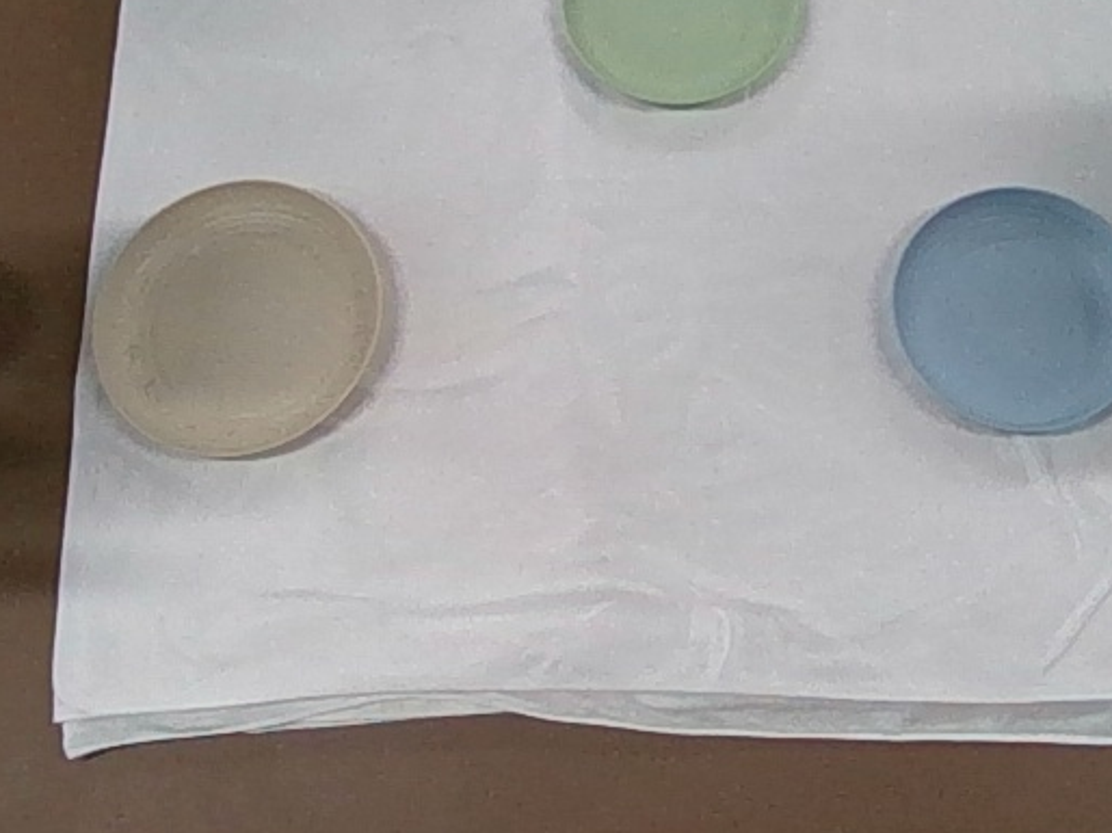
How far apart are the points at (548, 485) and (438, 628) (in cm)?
13.0
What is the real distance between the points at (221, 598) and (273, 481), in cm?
9.1
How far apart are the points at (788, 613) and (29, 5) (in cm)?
82.9
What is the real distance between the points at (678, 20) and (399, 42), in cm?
23.7
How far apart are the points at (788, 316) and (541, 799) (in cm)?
39.8
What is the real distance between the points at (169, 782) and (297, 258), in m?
0.40
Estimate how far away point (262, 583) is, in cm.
104.9
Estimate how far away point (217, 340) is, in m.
1.11
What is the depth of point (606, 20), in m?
1.21
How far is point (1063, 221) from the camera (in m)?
1.12
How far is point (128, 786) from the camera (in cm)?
100.8
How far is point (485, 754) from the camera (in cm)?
101.3
